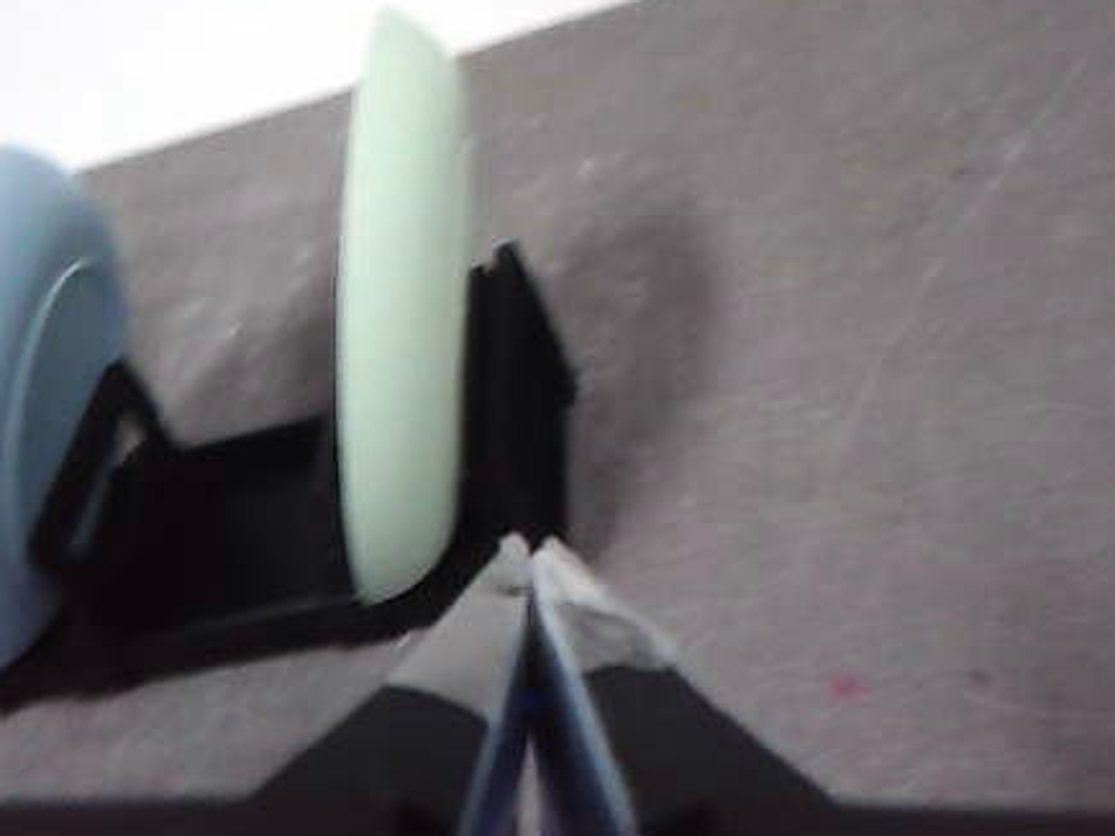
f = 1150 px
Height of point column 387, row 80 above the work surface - 0.185 metres
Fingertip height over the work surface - 0.211 metres
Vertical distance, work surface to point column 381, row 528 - 0.093 metres
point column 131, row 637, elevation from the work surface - 0.021 metres
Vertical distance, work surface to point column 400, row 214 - 0.164 metres
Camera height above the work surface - 0.312 metres
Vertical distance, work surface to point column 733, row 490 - 0.000 metres
